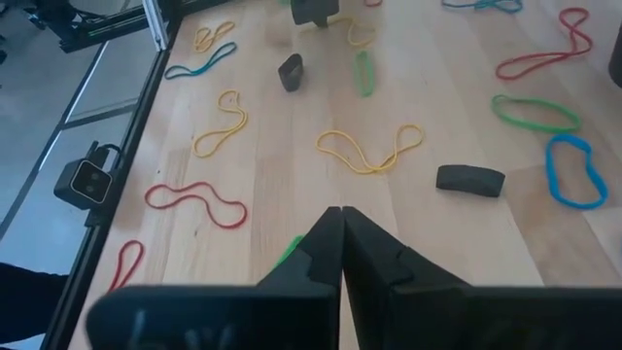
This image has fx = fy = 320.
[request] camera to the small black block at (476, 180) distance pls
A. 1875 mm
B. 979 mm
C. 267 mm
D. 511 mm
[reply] C
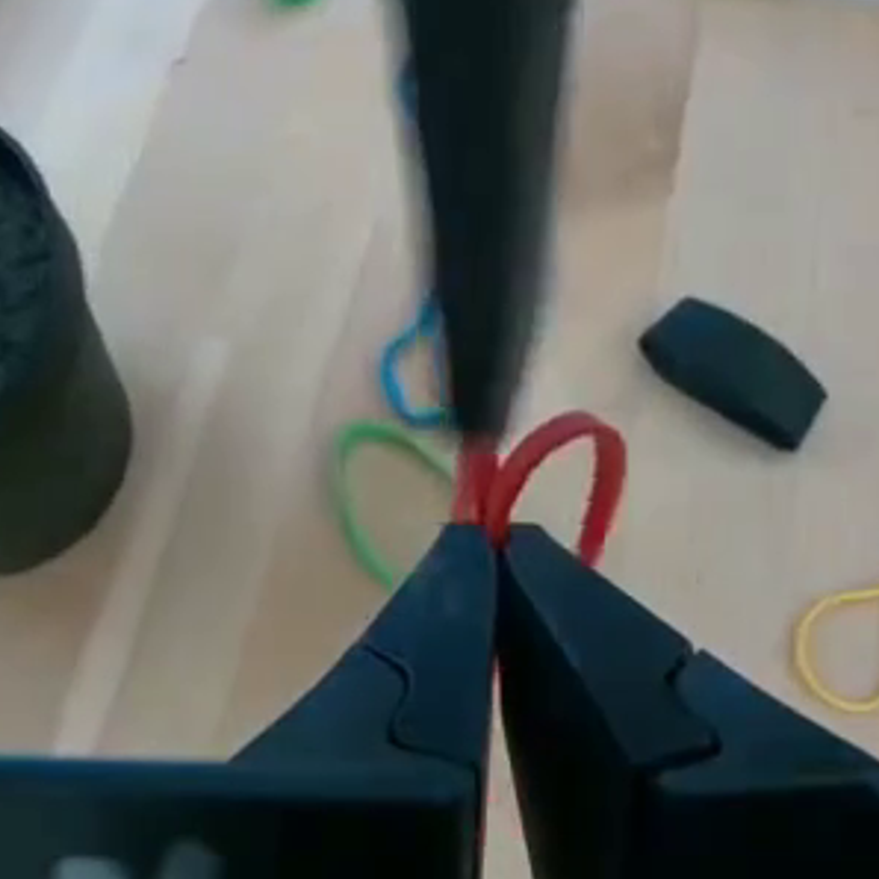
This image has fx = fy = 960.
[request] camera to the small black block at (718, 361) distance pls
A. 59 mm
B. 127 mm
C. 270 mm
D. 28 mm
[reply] C
